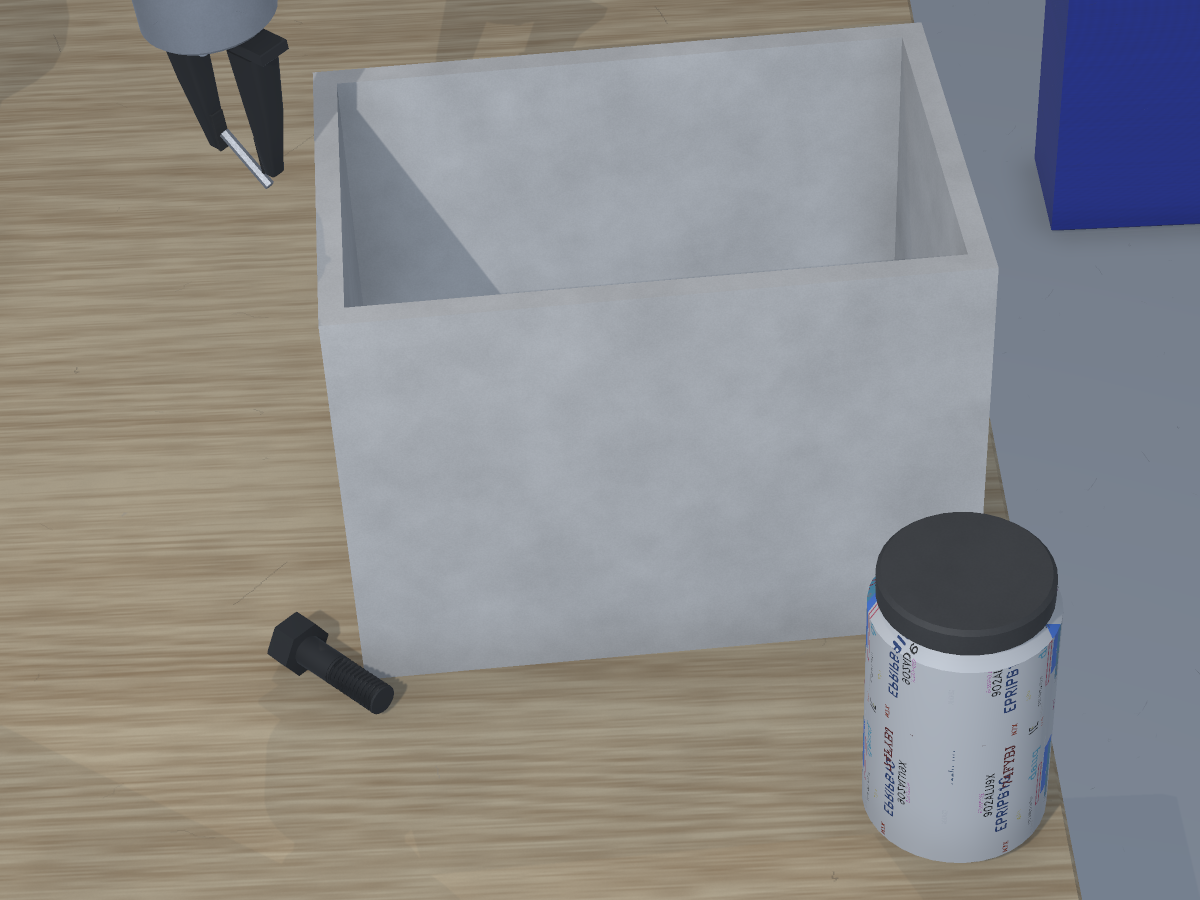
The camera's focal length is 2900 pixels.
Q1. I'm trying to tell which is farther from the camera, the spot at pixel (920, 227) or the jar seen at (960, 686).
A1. the spot at pixel (920, 227)

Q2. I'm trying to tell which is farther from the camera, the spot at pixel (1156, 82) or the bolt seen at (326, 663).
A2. the spot at pixel (1156, 82)

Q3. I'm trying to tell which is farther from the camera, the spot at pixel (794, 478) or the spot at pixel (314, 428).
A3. the spot at pixel (314, 428)

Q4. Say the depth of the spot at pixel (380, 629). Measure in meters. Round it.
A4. 1.4 m from the camera.

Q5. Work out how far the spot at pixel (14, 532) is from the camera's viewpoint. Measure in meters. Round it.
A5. 1.5 m or so.

